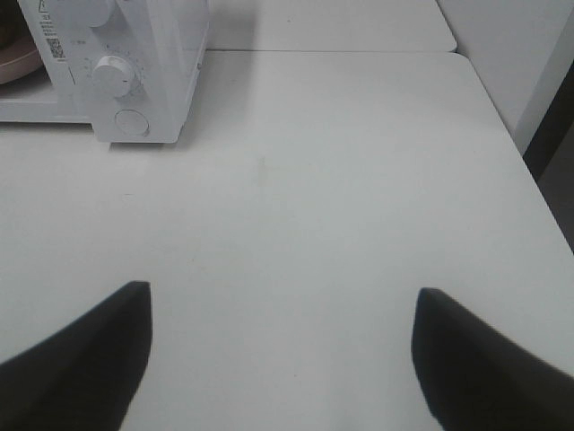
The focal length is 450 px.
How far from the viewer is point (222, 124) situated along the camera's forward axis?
1.889 ft

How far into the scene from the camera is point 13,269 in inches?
16.74

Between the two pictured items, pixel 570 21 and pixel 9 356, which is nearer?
pixel 9 356

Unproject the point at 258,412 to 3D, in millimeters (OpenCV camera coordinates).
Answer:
(-21, 157, 332)

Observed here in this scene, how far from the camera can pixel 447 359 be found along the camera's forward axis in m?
0.098

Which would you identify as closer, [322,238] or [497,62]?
[322,238]

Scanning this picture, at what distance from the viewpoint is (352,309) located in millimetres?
390

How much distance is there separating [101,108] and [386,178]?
32.2cm

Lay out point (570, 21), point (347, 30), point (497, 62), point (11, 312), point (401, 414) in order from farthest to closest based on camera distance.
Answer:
point (347, 30)
point (497, 62)
point (570, 21)
point (11, 312)
point (401, 414)

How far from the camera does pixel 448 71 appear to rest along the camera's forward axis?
0.653 meters

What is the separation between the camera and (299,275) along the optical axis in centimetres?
41.5

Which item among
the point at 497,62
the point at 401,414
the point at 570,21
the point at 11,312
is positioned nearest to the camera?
the point at 401,414

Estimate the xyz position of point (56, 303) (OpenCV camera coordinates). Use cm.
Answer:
(-20.2, 9.3, 39.8)

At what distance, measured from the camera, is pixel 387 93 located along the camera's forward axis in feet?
2.029

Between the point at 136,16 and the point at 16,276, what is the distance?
265mm

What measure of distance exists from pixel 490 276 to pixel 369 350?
0.140 m

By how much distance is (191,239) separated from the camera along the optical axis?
445 millimetres

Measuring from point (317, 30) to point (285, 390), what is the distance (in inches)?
22.96

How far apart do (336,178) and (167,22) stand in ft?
0.802

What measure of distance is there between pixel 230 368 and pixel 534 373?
1.008 ft

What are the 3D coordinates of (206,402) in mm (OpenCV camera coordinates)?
(-60, 152, 337)

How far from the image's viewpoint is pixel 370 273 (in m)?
0.416
